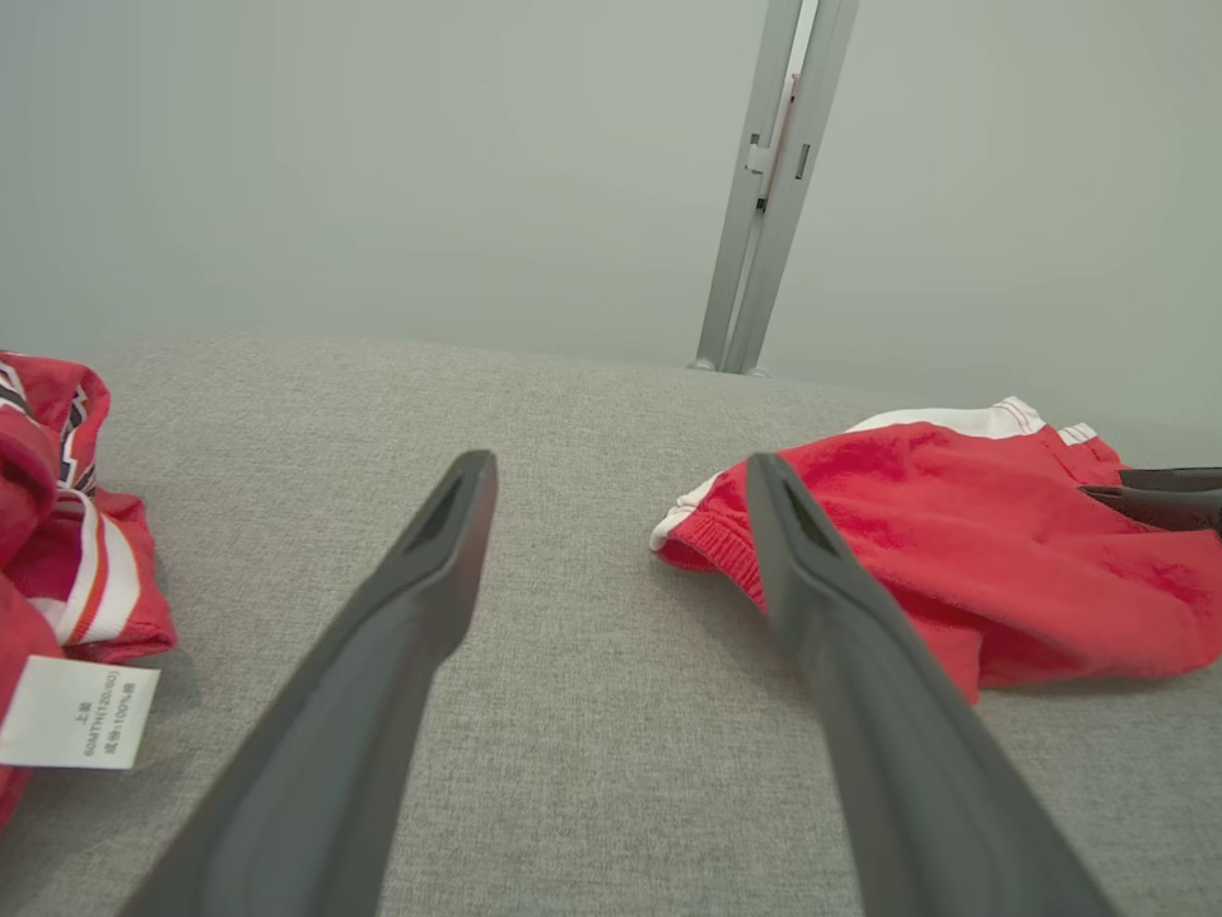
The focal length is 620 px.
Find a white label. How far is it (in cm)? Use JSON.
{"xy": [78, 708], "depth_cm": 15.6}
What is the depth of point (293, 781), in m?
0.054
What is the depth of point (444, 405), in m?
0.370
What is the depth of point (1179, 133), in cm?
62.7
